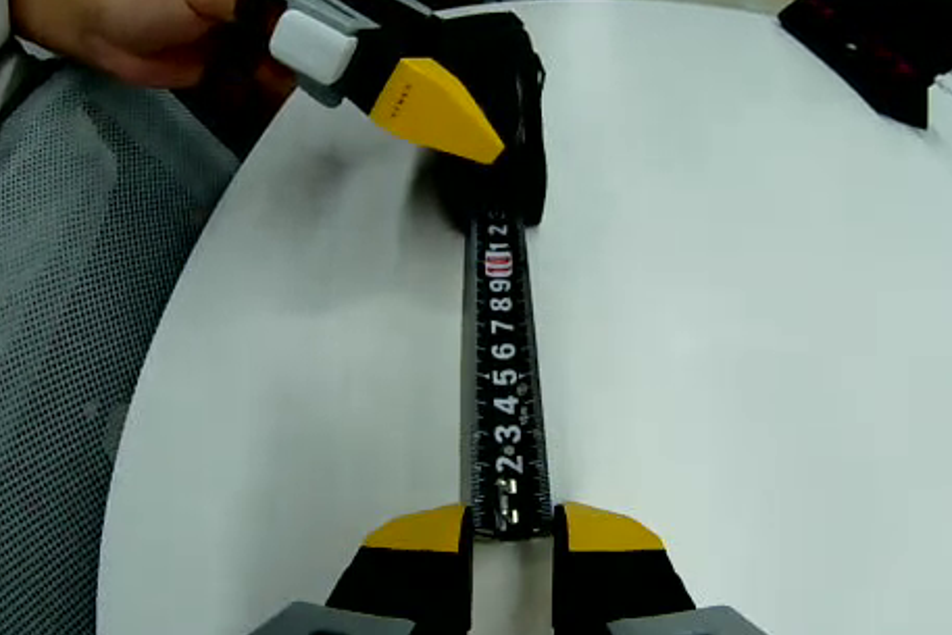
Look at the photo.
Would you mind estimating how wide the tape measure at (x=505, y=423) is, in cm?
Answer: 2.2 centimeters
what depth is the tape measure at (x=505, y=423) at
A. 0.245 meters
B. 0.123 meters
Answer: B
